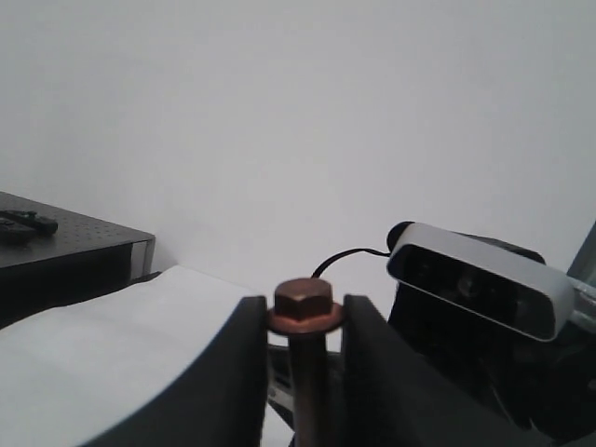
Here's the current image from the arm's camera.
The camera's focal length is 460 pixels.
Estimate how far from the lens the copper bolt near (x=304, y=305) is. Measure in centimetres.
Roughly 11 cm.
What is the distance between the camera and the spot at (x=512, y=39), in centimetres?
70 cm, roughly.
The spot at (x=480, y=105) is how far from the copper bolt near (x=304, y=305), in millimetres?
Roughly 695 mm.
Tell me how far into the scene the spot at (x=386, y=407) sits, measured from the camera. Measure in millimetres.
I'd estimate 70 mm.
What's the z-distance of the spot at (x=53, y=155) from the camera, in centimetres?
About 96 cm.
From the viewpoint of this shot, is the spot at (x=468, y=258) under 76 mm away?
no
